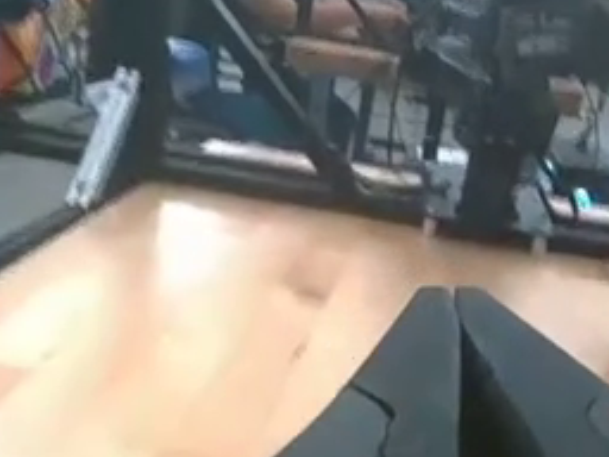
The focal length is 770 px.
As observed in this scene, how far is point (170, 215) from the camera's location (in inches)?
29.42

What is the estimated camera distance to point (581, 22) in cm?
56.9

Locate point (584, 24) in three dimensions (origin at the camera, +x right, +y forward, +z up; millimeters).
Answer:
(211, 566, 153)

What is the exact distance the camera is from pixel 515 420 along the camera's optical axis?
0.074 m

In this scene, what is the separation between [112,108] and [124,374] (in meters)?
0.388

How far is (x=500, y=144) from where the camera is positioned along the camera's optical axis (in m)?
0.738

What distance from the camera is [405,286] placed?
637mm

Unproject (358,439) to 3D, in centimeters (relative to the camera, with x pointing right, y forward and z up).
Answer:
(0.5, 6.6, -1.8)

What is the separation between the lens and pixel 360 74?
208.3 centimetres

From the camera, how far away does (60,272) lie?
23.79 inches

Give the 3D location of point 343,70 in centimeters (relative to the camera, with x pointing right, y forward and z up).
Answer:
(11.3, 211.6, 43.3)

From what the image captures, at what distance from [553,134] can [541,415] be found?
70.3 cm

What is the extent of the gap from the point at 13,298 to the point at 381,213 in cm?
37.1

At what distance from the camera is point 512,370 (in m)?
0.079

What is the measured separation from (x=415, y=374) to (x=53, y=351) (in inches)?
17.89

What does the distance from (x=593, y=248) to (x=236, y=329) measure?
39.3cm

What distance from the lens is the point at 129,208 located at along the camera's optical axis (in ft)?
2.488
